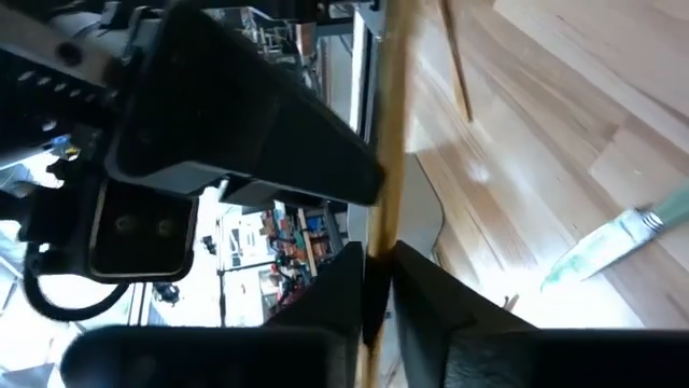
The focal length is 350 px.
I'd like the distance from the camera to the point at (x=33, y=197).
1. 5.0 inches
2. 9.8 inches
1
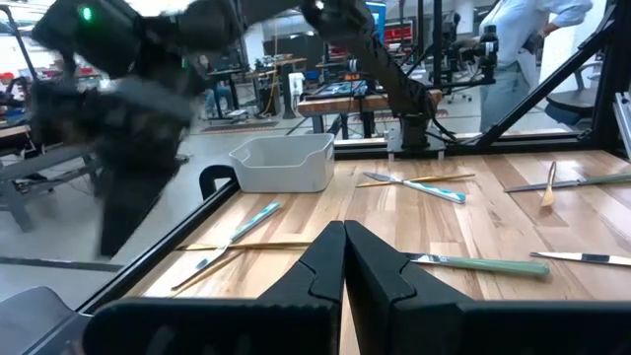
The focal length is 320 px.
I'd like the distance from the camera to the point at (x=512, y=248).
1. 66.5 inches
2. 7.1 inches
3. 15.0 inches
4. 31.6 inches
3
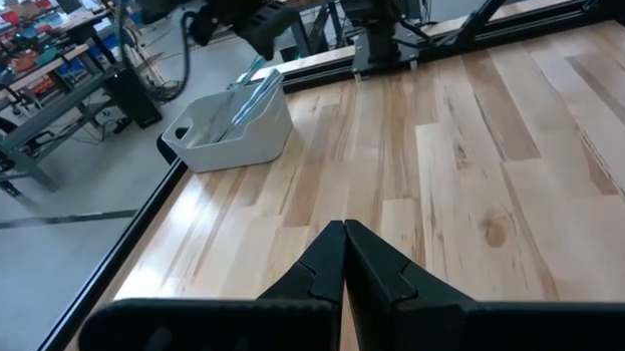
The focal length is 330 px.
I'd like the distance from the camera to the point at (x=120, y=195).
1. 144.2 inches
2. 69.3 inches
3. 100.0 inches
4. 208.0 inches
3
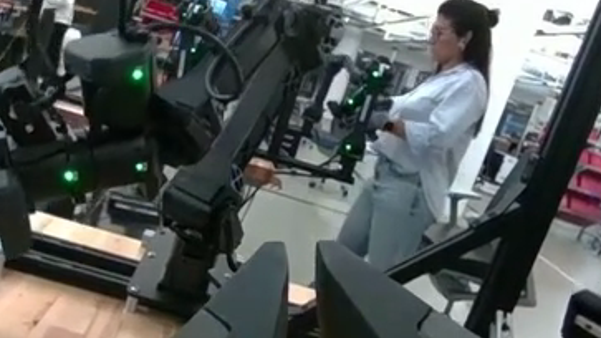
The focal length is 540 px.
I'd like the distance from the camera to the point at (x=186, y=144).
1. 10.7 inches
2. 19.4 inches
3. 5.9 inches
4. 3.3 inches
2
